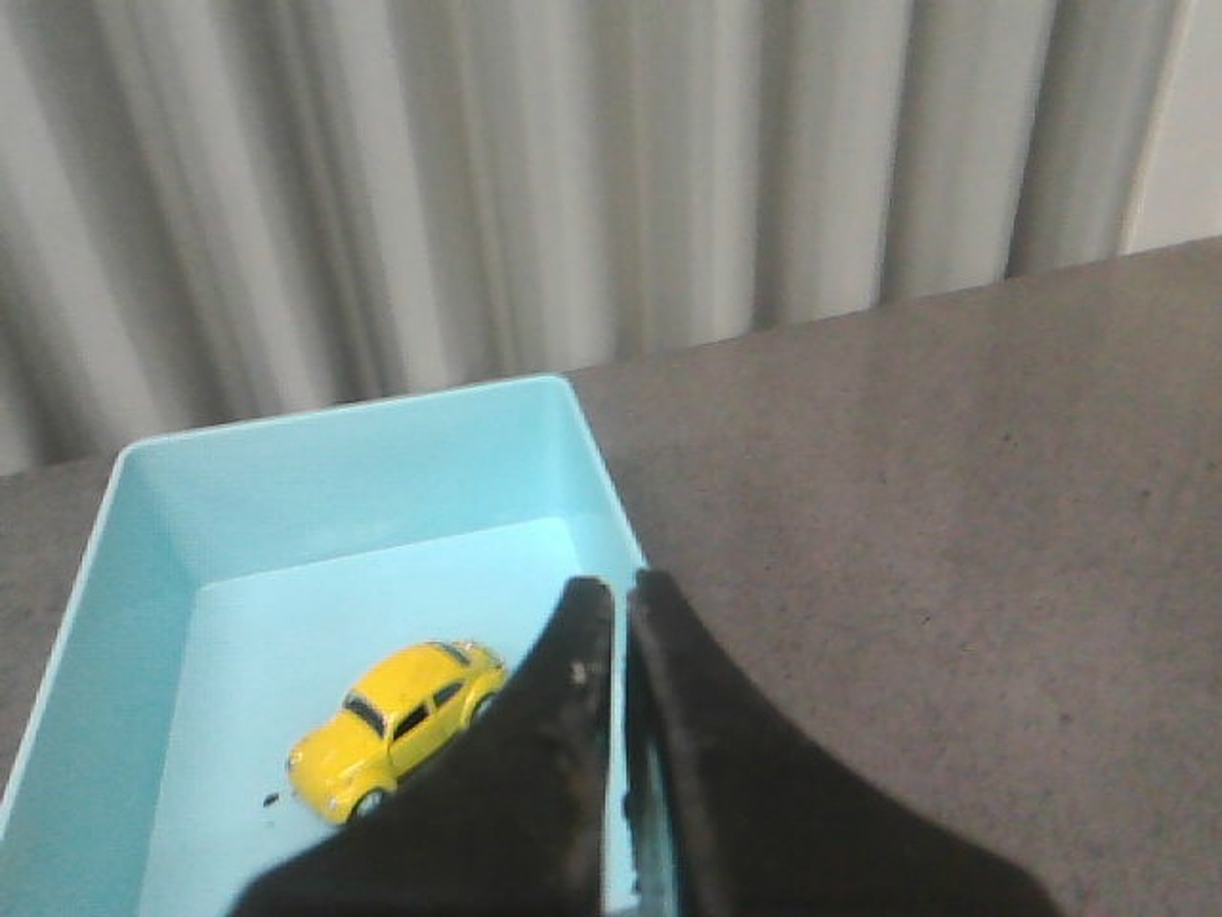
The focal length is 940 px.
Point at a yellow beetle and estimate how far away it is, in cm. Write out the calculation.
Position in the image: (426, 692)
Edge pixels: (306, 799), (479, 644)
Span in the image = sqrt((479 - 306)^2 + (799 - 644)^2) = 232 px
True span ≈ 10.1 cm
Distance = focal length * true span / span in the image = 940 * 10.1 / 232 = 40.9 cm
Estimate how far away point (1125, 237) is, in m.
0.849
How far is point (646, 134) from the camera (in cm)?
67.3
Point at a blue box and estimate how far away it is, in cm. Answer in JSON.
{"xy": [270, 554], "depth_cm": 54.0}
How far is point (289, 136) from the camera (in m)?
0.621
